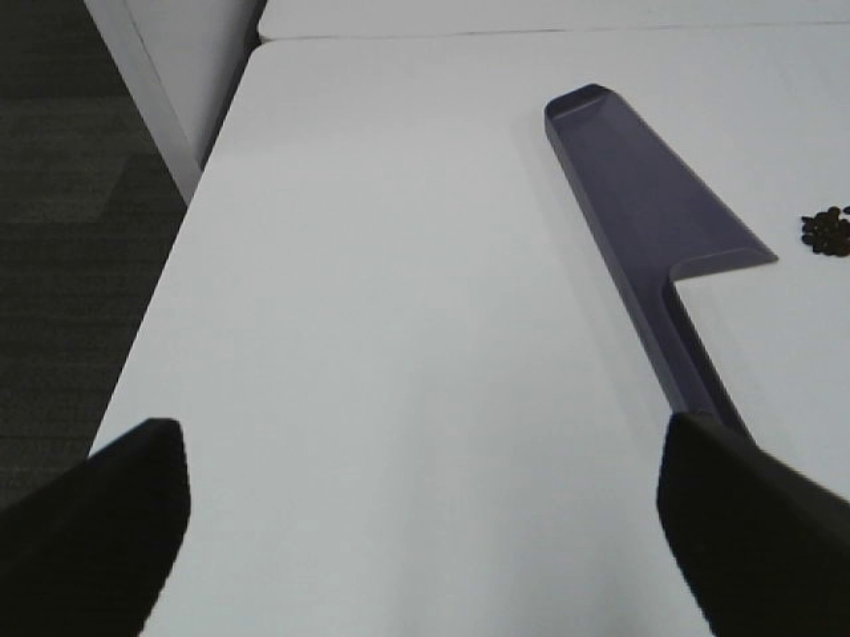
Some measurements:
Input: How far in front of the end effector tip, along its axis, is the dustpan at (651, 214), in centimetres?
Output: Around 36cm to go.
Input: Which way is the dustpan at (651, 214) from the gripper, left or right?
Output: I'd say right.
